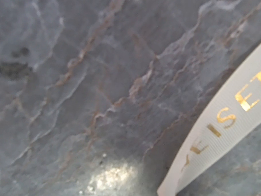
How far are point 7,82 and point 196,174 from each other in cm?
8.3

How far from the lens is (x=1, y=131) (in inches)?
3.50

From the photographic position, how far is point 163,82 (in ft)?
0.233

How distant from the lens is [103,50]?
71 mm

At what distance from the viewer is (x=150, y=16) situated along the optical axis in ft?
0.210

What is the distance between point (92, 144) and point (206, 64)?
2.18 inches

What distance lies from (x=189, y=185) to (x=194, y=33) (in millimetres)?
64

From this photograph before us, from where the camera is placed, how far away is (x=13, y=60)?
7.7cm

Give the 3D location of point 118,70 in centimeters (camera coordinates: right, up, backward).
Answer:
(-0.4, 0.9, -7.2)

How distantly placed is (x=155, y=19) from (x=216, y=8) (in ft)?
0.067

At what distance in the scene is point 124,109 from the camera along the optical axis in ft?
0.254

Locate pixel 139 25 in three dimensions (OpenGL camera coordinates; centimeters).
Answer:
(0.4, 2.3, -6.6)

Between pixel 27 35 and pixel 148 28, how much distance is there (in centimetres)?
4.1

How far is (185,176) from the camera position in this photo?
0.278 ft

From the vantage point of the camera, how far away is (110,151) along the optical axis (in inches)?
3.36

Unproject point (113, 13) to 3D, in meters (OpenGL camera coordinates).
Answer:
(-0.005, 0.026, -0.066)

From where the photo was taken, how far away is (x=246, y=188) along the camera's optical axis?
0.273 feet
